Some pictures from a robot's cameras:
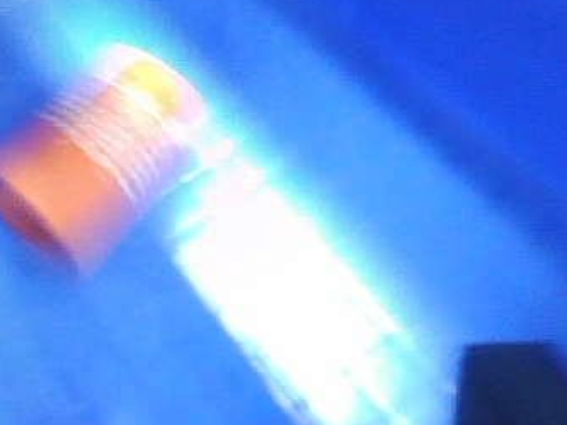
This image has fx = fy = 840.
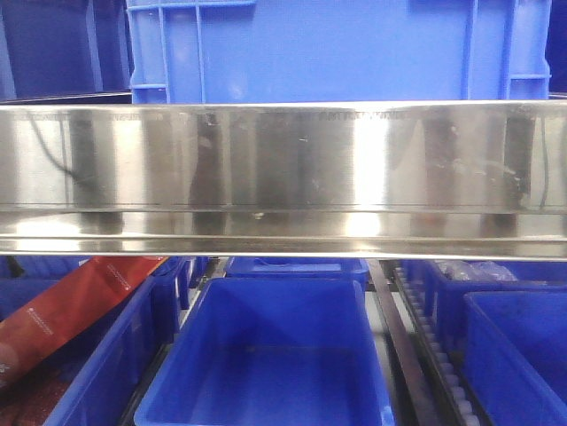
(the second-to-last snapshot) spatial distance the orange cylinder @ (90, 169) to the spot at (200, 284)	6 centimetres.
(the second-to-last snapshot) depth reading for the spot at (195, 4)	42 centimetres.
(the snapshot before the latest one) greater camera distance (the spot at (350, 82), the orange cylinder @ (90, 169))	The spot at (350, 82).
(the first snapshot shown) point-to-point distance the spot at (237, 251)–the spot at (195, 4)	15 centimetres.
